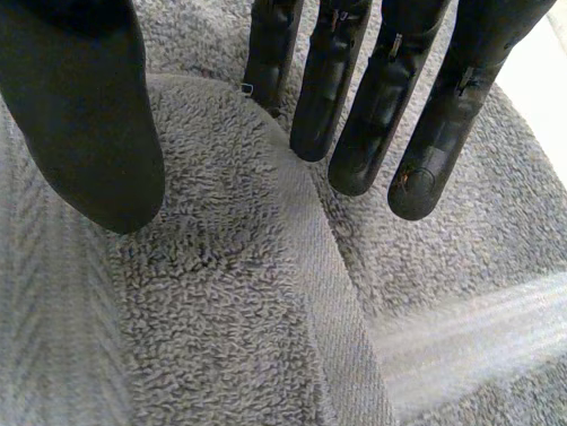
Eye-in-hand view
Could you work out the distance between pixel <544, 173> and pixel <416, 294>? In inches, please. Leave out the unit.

5

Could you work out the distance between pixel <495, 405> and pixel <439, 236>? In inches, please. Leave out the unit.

3

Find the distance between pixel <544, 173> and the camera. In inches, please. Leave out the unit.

10

